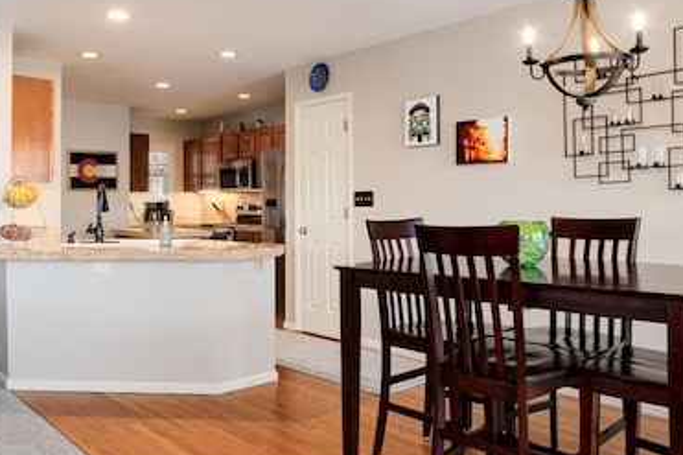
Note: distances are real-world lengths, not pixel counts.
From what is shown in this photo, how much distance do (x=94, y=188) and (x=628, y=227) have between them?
5696mm

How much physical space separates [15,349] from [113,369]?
578 mm

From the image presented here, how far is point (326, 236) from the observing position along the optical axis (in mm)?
5524

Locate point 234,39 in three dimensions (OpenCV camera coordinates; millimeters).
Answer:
(-763, -1331, 4704)

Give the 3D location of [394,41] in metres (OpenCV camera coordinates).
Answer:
(0.37, -1.33, 4.86)

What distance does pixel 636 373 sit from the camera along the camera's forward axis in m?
2.15

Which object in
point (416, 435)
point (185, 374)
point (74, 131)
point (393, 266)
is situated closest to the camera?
point (393, 266)

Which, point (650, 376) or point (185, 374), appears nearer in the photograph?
point (650, 376)

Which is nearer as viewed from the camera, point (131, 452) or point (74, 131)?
point (131, 452)

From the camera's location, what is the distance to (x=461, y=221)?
4.49m

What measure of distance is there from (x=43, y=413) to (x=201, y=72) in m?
3.34

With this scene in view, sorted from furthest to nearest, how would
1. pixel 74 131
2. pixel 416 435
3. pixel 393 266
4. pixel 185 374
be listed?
1. pixel 74 131
2. pixel 185 374
3. pixel 416 435
4. pixel 393 266

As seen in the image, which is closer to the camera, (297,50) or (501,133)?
(501,133)

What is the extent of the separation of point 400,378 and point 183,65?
3536 millimetres

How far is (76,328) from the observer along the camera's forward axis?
150 inches

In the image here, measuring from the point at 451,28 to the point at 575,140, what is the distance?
1155 millimetres

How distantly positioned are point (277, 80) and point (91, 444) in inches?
157

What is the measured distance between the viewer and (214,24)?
14.2 feet

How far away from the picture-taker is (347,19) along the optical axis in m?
4.30

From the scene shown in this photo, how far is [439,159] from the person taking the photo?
15.1 ft

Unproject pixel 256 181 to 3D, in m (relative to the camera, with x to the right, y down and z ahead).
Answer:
(-0.95, -0.51, 7.40)

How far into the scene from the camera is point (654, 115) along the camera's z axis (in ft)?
11.9

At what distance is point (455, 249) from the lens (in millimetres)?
2189
